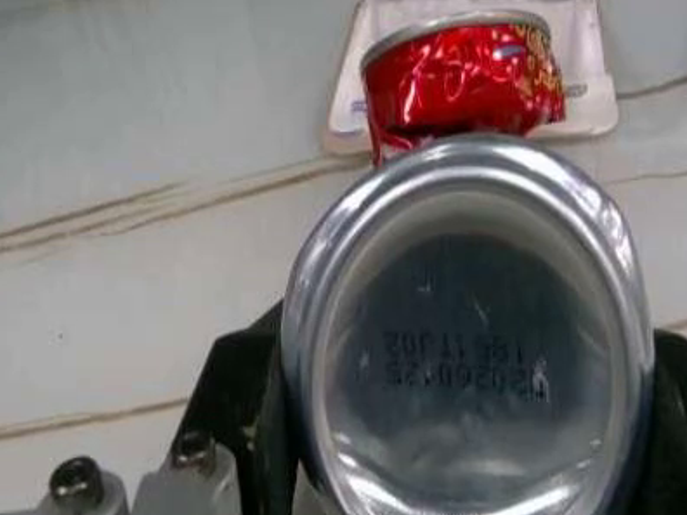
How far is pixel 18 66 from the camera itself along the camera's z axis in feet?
1.31

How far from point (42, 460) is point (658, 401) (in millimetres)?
140

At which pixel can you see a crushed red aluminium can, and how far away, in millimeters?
[462, 371], 104 millimeters

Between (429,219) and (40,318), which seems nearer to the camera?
(429,219)

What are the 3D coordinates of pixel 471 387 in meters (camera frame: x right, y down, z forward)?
(0.024, 0.018, 0.103)

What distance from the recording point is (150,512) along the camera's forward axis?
2.95 inches

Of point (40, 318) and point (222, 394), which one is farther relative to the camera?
point (40, 318)

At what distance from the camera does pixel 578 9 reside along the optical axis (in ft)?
0.69

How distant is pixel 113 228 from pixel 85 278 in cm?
2.4

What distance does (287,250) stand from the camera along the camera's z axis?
0.600 feet

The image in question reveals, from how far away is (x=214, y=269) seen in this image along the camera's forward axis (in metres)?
0.18

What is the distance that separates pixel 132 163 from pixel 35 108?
119 millimetres

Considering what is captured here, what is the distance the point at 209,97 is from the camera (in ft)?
0.94

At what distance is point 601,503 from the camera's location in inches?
3.71

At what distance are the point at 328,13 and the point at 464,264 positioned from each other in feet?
0.87

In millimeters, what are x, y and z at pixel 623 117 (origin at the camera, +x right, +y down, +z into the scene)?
(96, -36, 191)

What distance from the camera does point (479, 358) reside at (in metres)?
0.10
